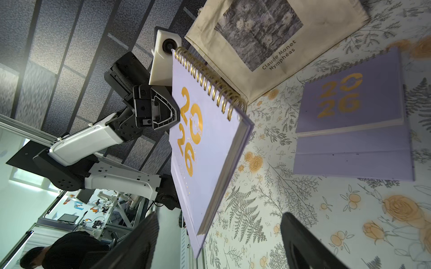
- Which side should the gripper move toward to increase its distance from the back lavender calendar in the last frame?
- Left
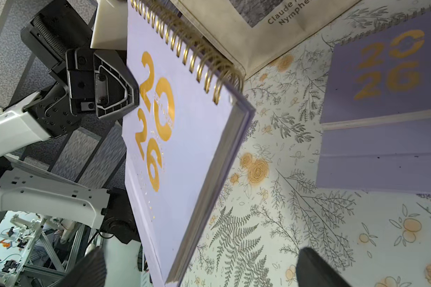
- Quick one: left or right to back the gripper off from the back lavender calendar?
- Left
